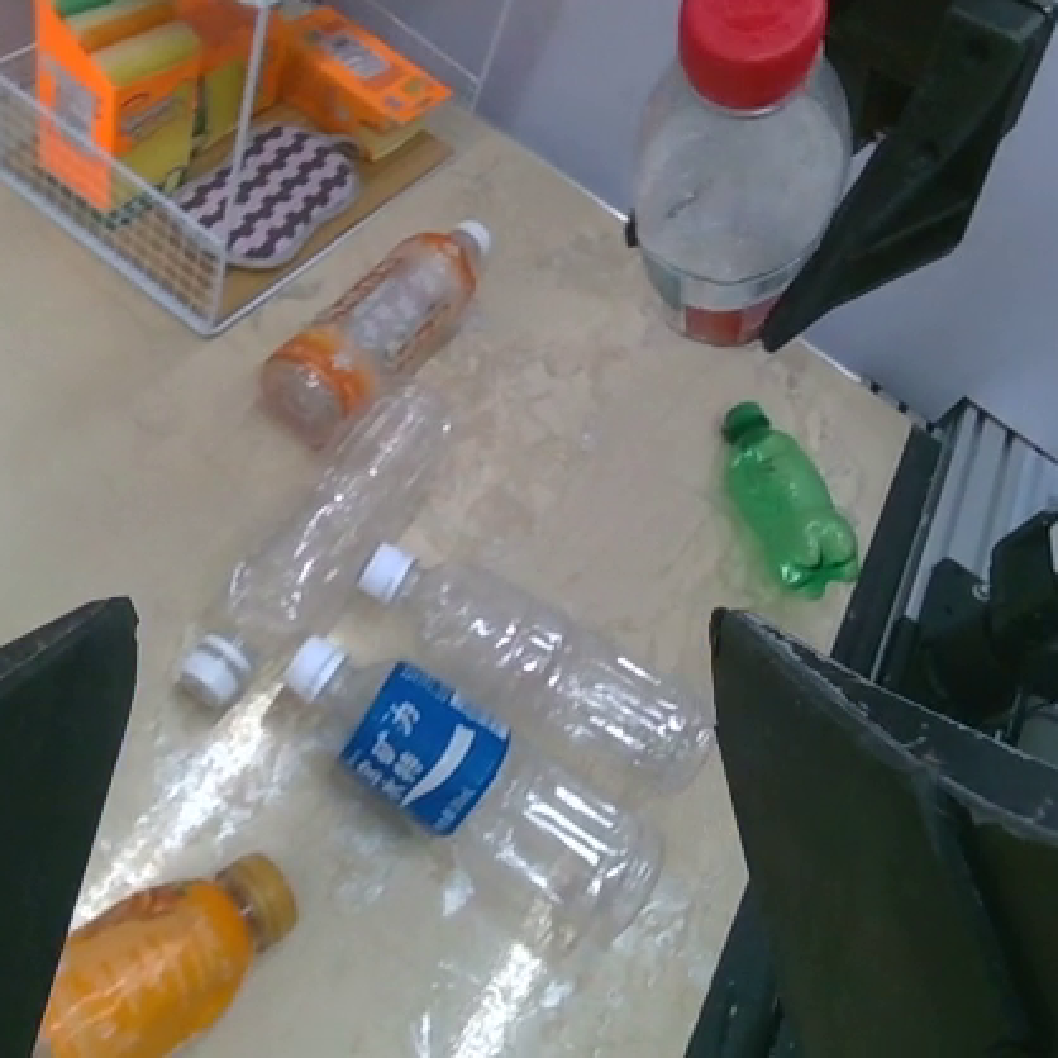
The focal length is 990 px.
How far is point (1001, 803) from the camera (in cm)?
7.6
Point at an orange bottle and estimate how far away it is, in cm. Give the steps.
Location: (401, 310)
Edges: (351, 288), (417, 365)
Span in the image = √((417 − 351)² + (365 − 288)²) = 101 px
Actual span ≈ 6.6 cm
Depth = focal length × actual span ÷ span in the image = 990 × 6.6 ÷ 101 = 64.7 cm
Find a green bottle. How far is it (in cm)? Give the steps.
Location: (778, 494)
Edges: (748, 520), (820, 478)
Span in the image = √((820 − 748)² + (520 − 478)²) = 83 px
Actual span ≈ 5.6 cm
Depth = focal length × actual span ÷ span in the image = 990 × 5.6 ÷ 83 = 66.8 cm
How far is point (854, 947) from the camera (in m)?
0.092
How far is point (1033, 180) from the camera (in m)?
0.737
